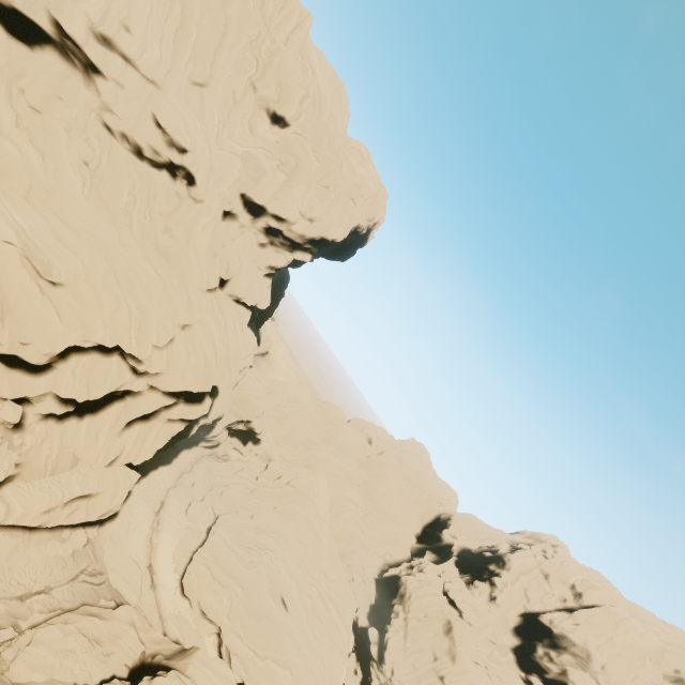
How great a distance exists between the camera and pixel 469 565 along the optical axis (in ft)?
206

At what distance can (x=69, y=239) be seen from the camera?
2294 centimetres

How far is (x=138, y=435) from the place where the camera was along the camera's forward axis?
3023cm

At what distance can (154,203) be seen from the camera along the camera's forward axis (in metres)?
28.9

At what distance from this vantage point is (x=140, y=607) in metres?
31.2

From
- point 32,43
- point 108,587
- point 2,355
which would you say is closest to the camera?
point 2,355

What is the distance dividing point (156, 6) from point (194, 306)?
73.3ft

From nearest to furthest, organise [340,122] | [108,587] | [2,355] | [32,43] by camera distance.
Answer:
[2,355] < [32,43] < [108,587] < [340,122]

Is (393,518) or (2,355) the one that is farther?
(393,518)

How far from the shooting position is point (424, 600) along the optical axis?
2186 inches

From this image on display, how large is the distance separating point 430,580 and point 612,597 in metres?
25.9

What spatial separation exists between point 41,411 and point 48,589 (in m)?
13.2

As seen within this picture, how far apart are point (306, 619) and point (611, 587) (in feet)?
150

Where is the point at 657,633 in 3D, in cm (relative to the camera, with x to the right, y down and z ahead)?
(5128, 4727, 5572)

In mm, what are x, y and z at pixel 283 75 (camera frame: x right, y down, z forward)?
(-5816, -26144, 33531)

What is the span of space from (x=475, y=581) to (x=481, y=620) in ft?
16.6

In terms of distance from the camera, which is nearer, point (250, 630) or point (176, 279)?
point (176, 279)

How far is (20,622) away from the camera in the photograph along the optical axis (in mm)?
21516

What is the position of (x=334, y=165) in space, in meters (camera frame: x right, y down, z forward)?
(-0.84, -18.47, 35.72)

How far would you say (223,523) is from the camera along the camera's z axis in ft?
135

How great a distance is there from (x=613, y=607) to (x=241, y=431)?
61.4m

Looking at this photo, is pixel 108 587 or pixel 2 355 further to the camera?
pixel 108 587

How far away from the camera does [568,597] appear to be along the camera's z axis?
51500mm
